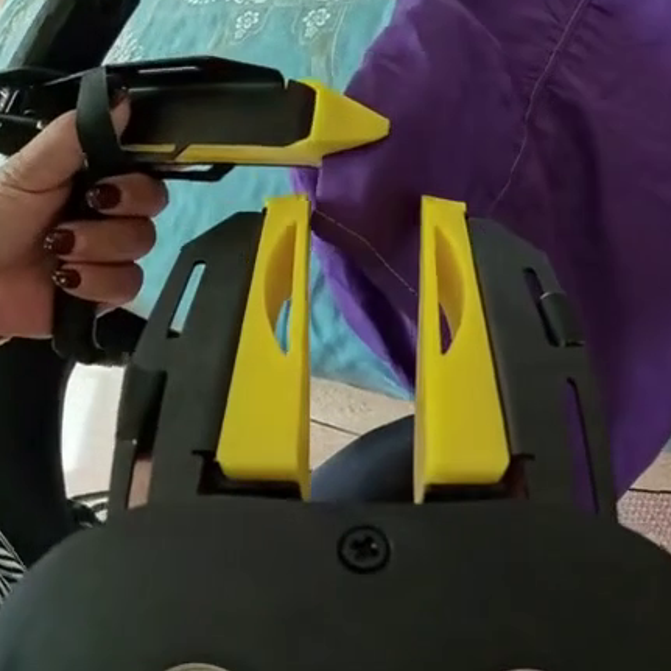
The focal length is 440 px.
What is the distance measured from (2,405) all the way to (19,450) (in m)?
0.05

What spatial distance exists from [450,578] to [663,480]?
92.4 centimetres

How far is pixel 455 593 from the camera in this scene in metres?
0.05

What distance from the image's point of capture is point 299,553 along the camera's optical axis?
54 mm

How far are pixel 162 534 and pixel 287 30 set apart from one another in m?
0.56

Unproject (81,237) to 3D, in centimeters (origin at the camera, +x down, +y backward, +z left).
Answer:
(-3.2, -14.9, 9.7)

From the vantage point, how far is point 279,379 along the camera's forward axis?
77 mm

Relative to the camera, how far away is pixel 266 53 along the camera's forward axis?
448 millimetres

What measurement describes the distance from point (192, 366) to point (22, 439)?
0.45 m

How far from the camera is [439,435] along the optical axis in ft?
0.23

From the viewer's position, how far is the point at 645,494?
0.70 metres

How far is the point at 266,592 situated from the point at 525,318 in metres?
0.07

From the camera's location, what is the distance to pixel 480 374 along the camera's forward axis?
0.08 meters

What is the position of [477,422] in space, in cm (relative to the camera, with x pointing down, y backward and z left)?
(1.5, -7.1, -2.3)

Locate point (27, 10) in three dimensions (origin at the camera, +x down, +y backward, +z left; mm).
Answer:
(-681, -675, 750)

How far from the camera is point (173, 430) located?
72mm

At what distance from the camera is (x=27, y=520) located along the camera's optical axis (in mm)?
355

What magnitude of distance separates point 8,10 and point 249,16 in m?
0.83
